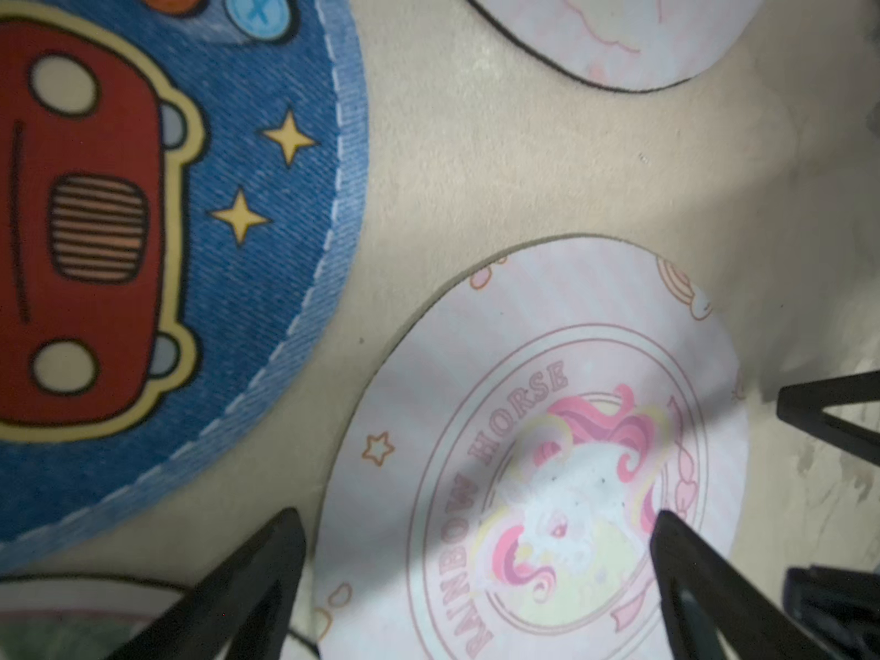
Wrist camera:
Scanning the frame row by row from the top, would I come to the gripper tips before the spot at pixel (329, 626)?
yes
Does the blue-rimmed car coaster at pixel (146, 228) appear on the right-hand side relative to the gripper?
no
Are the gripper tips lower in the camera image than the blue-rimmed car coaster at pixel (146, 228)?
yes
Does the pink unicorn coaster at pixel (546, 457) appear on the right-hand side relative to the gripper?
yes
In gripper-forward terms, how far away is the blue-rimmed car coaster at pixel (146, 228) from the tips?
approx. 1.5 cm
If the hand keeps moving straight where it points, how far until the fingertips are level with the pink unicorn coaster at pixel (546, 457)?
approx. 2.8 cm
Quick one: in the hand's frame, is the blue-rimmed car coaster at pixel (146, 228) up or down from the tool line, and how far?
up 6.9 cm
